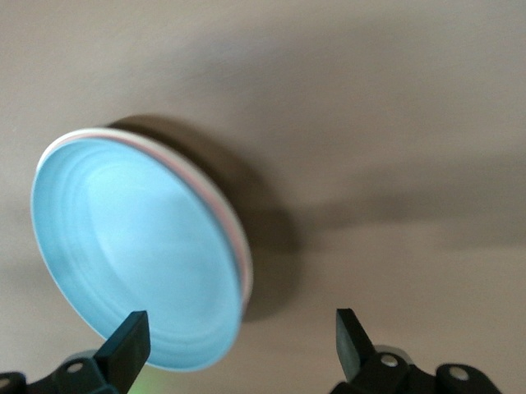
With respect to the gripper tips, the lateral displacement of the blue plate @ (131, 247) is 10.3 cm left.
In camera coordinates, the blue plate has a depth of 27.2 cm.
